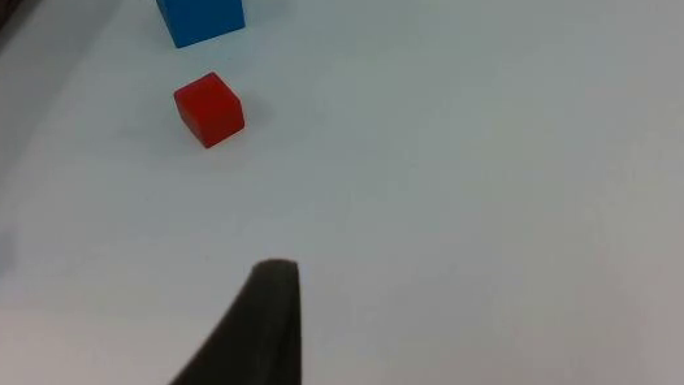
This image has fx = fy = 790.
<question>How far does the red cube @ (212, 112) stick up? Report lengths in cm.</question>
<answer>2.7 centimetres.</answer>
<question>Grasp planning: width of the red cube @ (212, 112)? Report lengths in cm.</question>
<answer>3.3 centimetres.</answer>
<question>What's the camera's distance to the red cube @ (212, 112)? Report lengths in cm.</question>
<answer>46.3 centimetres.</answer>
